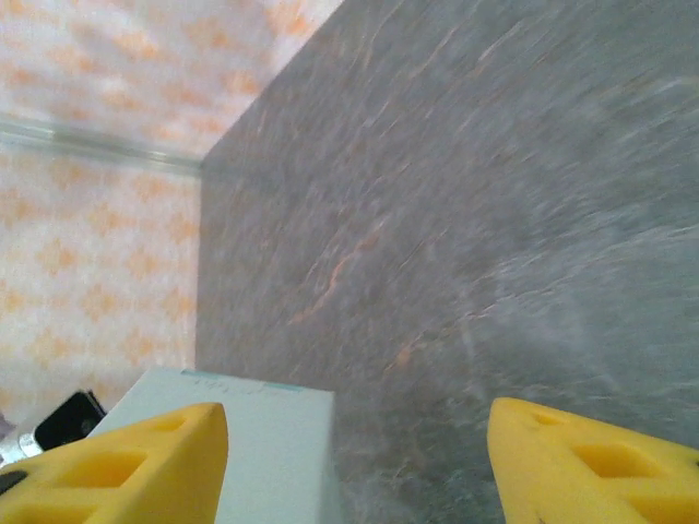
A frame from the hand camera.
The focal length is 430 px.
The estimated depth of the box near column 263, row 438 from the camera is 19.4 cm.
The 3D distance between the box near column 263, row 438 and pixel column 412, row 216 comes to 18.6 cm.
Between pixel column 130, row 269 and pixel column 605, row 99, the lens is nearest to pixel column 605, row 99.
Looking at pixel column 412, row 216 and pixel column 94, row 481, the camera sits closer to pixel column 94, row 481.
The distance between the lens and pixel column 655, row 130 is 18.8 cm.
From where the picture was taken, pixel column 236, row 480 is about 17.1 cm away.
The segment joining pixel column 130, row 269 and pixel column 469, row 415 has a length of 66.3 cm.
